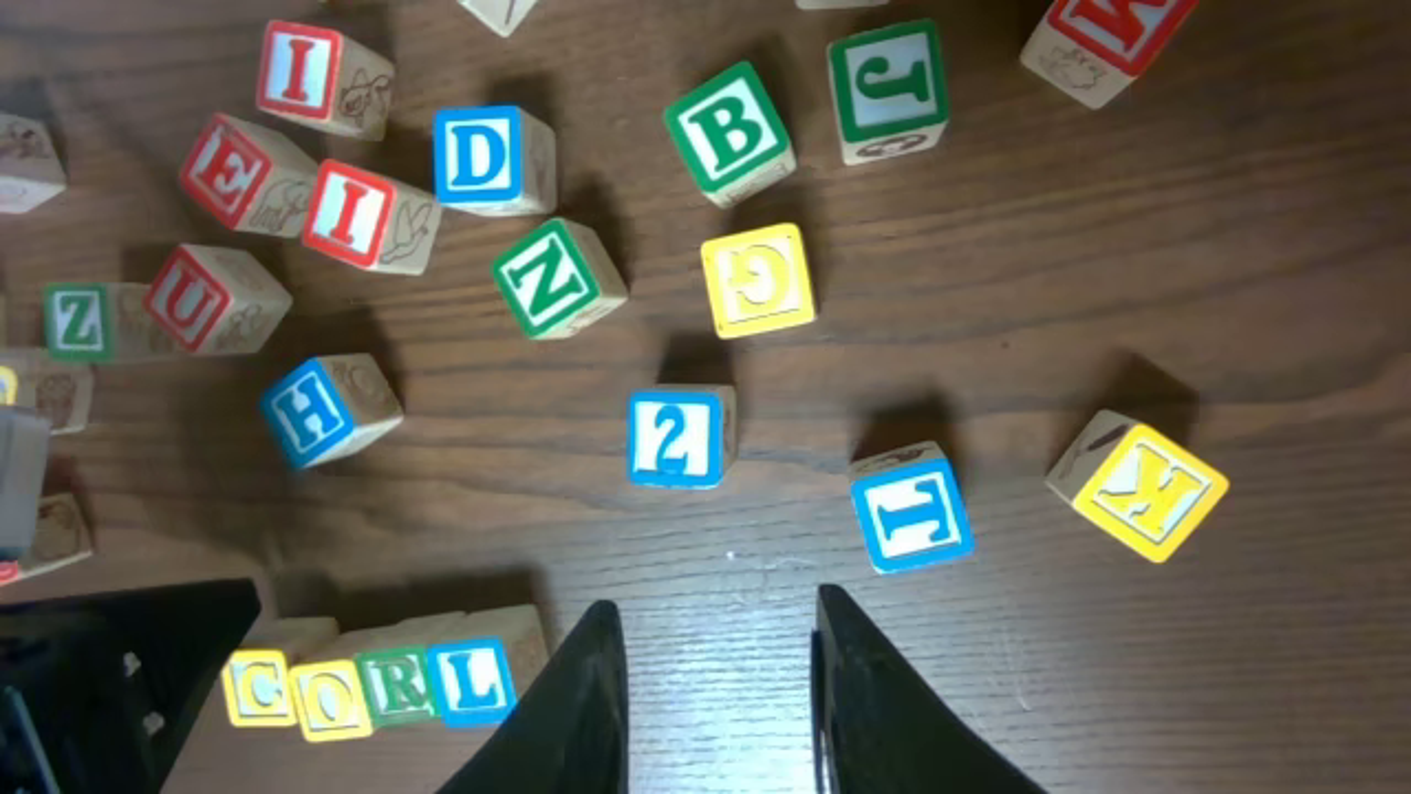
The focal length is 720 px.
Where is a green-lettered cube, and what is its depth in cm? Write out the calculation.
Location: (722, 120)
Edge pixels: (686, 160), (776, 113)
Apparent span = sqrt((776 - 686)^2 + (160 - 113)^2) = 102 px
Actual span: about 3.0 cm
Distance from the camera = focal length * actual span / apparent span = 720 * 3.0 / 102 = 21.2 cm
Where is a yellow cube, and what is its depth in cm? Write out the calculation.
Location: (331, 702)
Edge pixels: (326, 663), (337, 740)
Apparent span = sqrt((337 - 326)^2 + (740 - 663)^2) = 78 px
Actual span: about 2.9 cm
Distance from the camera = focal length * actual span / apparent span = 720 * 2.9 / 78 = 26.8 cm
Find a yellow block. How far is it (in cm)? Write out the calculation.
Location: (757, 265)
Edge pixels: (708, 291), (807, 271)
Apparent span = sqrt((807 - 708)^2 + (291 - 271)^2) = 101 px
Actual span: about 3.0 cm
Distance from the camera = focal length * actual span / apparent span = 720 * 3.0 / 101 = 21.4 cm
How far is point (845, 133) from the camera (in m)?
0.206
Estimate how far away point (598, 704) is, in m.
0.068
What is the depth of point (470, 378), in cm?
26.9
